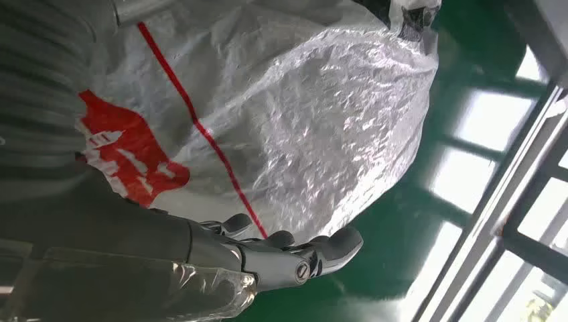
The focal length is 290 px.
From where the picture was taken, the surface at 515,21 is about 33.9cm away.
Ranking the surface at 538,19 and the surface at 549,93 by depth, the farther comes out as the surface at 549,93.
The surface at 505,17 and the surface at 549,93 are 19.2cm apart.
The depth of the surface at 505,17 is 34.5cm.
